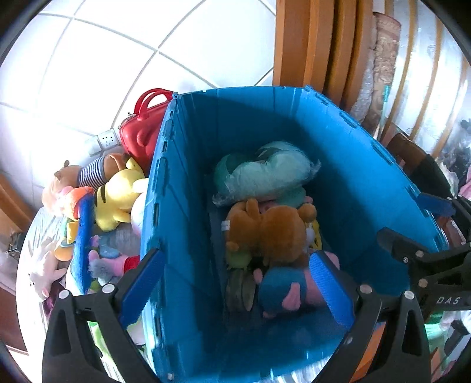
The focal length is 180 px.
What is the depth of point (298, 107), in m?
0.503
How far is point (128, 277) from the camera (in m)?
0.076
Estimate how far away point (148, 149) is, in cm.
51.5
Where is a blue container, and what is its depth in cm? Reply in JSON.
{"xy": [360, 192], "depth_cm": 32.4}
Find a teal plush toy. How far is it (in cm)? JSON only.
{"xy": [277, 171], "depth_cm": 40.0}
